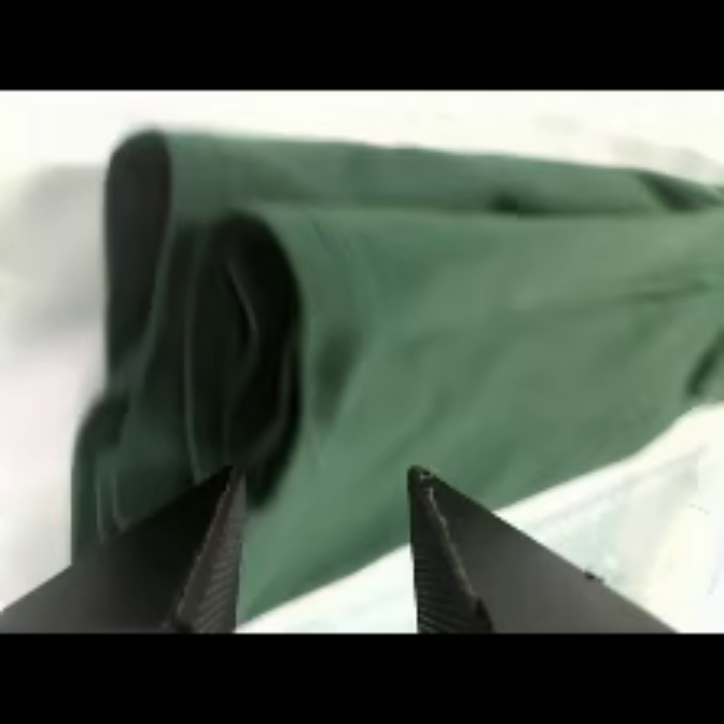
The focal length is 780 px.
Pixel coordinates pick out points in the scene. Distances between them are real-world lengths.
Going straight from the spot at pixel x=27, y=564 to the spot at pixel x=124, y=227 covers 90 mm.
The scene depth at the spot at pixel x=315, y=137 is 220 mm.
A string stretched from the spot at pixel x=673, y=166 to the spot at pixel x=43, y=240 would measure 341 mm.
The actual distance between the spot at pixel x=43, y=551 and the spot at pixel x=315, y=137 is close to 134 mm.
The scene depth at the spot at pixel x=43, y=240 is 173 mm.
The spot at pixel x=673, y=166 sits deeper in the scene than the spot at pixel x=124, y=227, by 223 mm.
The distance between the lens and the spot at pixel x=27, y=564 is 199 mm.
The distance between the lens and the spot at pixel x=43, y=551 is 202 mm.
